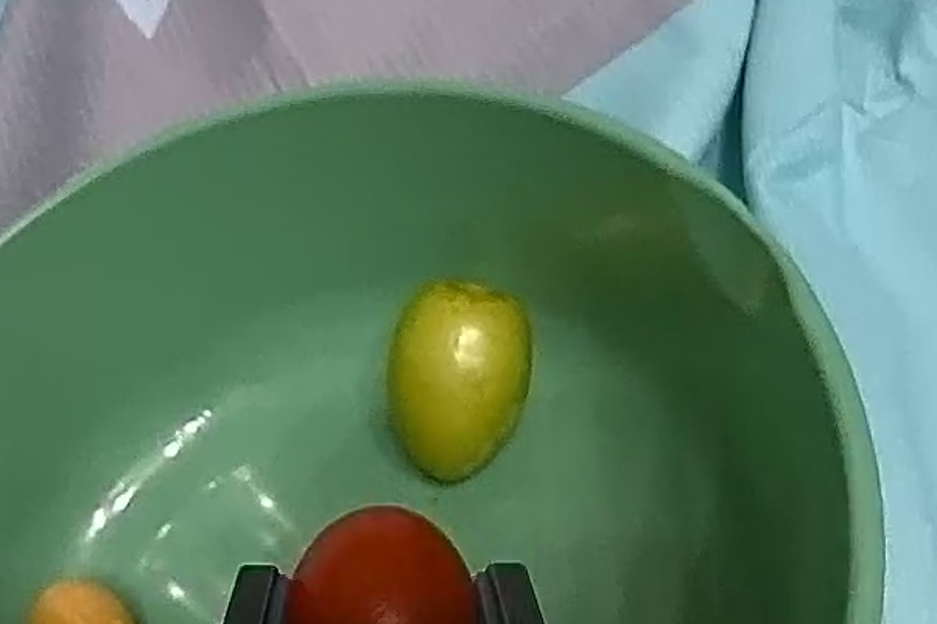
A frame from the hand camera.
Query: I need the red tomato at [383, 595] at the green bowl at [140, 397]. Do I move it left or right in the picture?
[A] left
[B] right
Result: A
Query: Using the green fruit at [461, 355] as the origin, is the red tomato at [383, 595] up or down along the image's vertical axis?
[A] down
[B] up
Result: A
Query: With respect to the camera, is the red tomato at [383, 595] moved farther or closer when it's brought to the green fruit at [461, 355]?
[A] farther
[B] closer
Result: A
